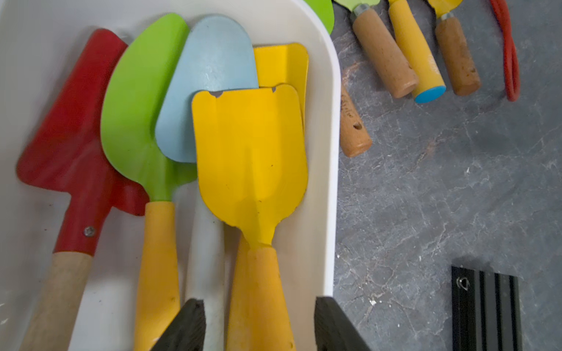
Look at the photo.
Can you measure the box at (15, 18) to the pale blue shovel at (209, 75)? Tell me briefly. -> About 9 centimeters, straight-line.
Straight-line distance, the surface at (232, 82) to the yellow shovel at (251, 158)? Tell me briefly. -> 5 centimeters or so.
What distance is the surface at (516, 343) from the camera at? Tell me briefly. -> Looks like 25 centimeters.
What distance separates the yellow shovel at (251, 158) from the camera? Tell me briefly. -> About 15 centimeters from the camera.
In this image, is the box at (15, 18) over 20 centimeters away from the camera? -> no
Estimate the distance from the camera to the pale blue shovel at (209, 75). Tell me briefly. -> 15 centimeters, roughly.
